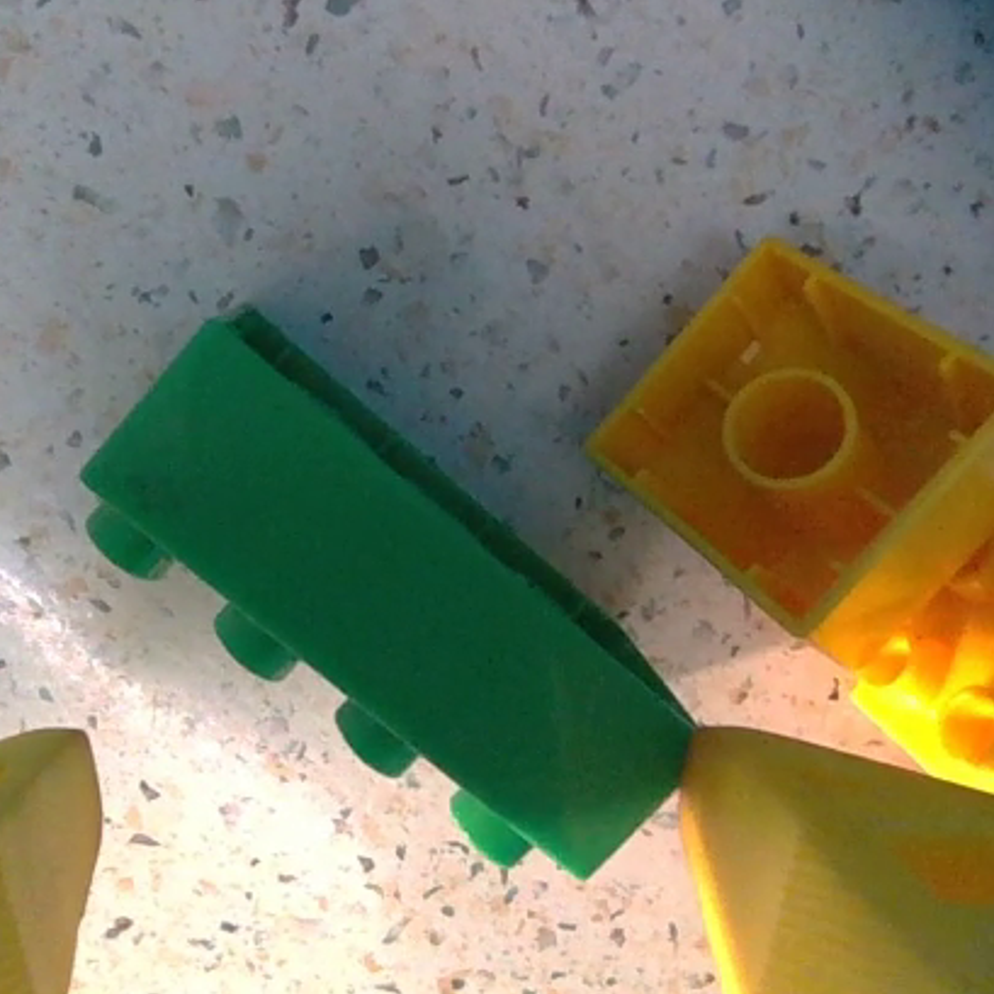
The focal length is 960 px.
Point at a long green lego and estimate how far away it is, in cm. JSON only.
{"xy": [385, 596], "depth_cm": 8.3}
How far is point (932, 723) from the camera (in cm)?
10.6
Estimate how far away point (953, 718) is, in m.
0.103
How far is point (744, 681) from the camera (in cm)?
12.4
